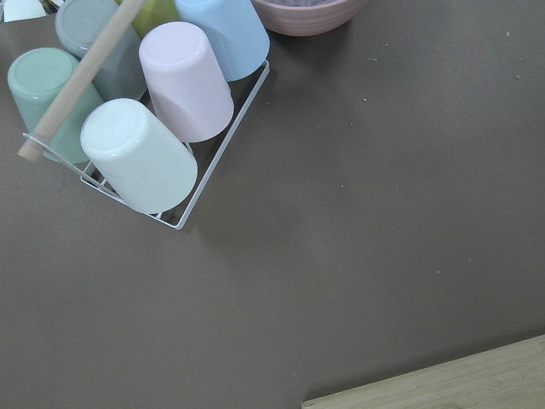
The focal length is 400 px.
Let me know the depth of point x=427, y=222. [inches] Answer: From the viewpoint of this photo, point x=427, y=222 is 16.9 inches away.
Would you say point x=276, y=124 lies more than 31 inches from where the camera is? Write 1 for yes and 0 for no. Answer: 0
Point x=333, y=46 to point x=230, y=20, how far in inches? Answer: The 3D distance between point x=333, y=46 and point x=230, y=20 comes to 7.5 inches.
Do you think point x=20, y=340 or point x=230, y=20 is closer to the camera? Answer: In the depth comparison of point x=20, y=340 and point x=230, y=20, the closer one is point x=230, y=20.
